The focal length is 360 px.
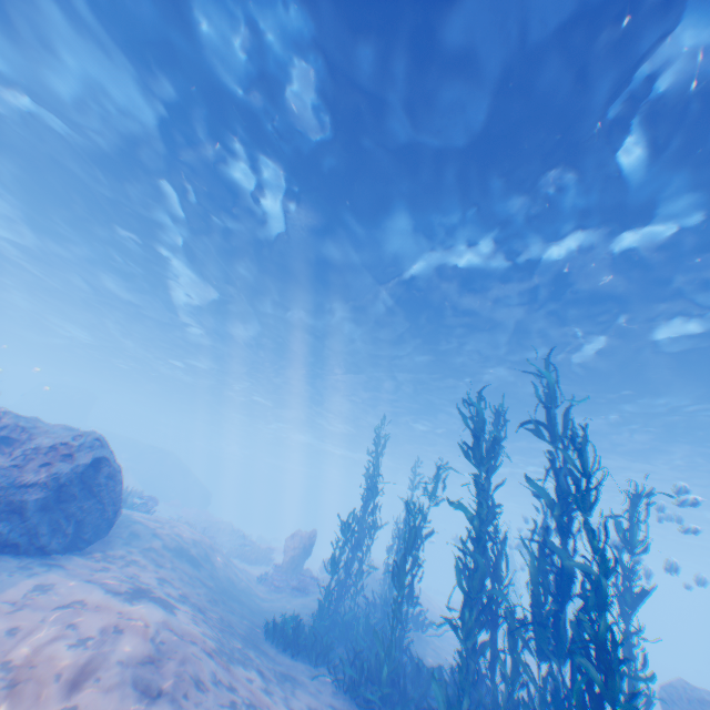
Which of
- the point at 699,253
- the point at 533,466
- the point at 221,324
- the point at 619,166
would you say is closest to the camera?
the point at 619,166

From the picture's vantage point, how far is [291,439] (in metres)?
49.5

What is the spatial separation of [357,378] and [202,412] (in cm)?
3324

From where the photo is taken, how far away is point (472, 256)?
41.4 ft

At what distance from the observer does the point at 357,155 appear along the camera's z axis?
1049cm

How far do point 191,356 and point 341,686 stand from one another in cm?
2700

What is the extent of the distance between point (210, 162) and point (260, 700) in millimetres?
14166

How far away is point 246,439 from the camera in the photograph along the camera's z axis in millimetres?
59500

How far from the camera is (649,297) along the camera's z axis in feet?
39.7

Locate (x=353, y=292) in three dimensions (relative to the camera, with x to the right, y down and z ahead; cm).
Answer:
(-8, -288, 1631)

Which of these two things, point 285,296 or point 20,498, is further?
point 285,296

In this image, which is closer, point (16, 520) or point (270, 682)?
point (270, 682)

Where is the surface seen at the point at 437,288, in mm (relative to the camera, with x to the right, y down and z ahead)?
(3394, -2711, 14578)

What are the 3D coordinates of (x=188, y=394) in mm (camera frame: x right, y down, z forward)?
(-20003, 4718, 42531)

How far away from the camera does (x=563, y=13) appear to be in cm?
685

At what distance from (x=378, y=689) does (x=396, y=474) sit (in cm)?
4392

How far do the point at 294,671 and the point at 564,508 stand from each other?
22.8 ft

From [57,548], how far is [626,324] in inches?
740

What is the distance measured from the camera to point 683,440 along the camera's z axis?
20.0 meters

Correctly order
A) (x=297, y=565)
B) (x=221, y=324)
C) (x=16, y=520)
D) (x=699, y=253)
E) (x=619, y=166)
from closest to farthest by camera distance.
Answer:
(x=16, y=520), (x=619, y=166), (x=699, y=253), (x=297, y=565), (x=221, y=324)

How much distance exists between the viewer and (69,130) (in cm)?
1259

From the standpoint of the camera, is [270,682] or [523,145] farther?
[523,145]

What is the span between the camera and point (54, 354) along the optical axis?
4319 centimetres
